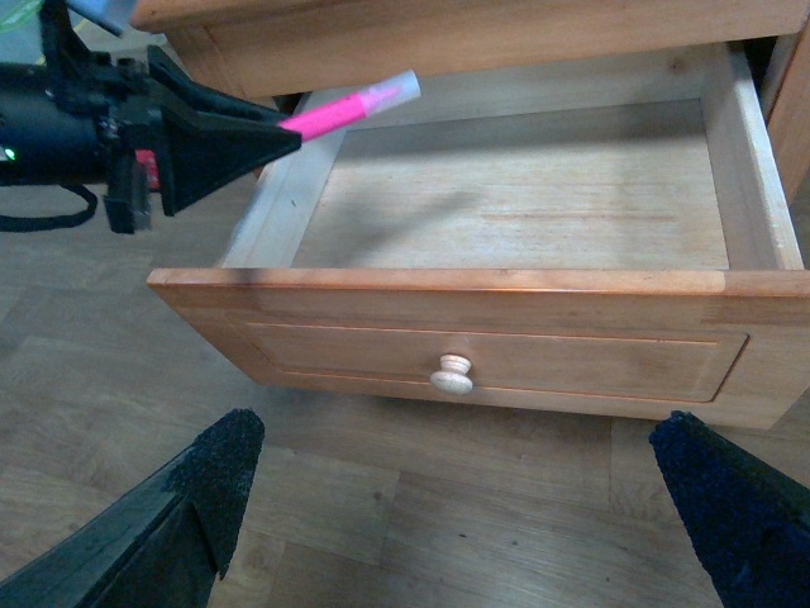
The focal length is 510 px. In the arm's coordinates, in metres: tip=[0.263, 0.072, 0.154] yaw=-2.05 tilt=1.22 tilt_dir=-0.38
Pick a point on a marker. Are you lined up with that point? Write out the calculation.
Marker: pixel (348, 107)
Where the gripper would land if it went straight down: below the picture
Offset right in the picture: about -0.056 m
Offset up in the picture: about 0.227 m
Picture right, in the arm's axes = (cos(yaw), sin(yaw)) = (cos(-2.05), sin(-2.05)) = (-0.461, -0.887)
Picture up, in the arm's axes = (-sin(yaw), cos(yaw)) = (0.887, -0.461)
Move = offset right * picture right + offset up * picture up = -0.056 * (-0.461, -0.887) + 0.227 * (0.887, -0.461) = (0.227, -0.055) m
Goal = tip + move = (0.263, 0.072) + (0.227, -0.055) = (0.490, 0.017) m
Length of the move = sqrt(0.227^2 + (-0.055)^2) = 0.234 m
Lined up (within 0.02 m)? 0.234 >= 0.02, so no
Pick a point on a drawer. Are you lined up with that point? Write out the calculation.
Drawer: pixel (557, 366)
Where the gripper would land if it went straight down: below the picture
Offset right in the picture: about 0.036 m
Offset up in the picture: about 0.115 m
Picture right, in the arm's axes = (cos(yaw), sin(yaw)) = (cos(-2.05), sin(-2.05)) = (-0.461, -0.887)
Picture up, in the arm's axes = (-sin(yaw), cos(yaw)) = (0.887, -0.461)
Move = offset right * picture right + offset up * picture up = 0.036 * (-0.461, -0.887) + 0.115 * (0.887, -0.461) = (0.085, -0.085) m
Goal = tip + move = (0.263, 0.072) + (0.085, -0.085) = (0.348, -0.013) m
Length of the move = sqrt(0.085^2 + (-0.085)^2) = 0.120 m
Lined up (within 0.02 m)? 0.120 >= 0.02, so no
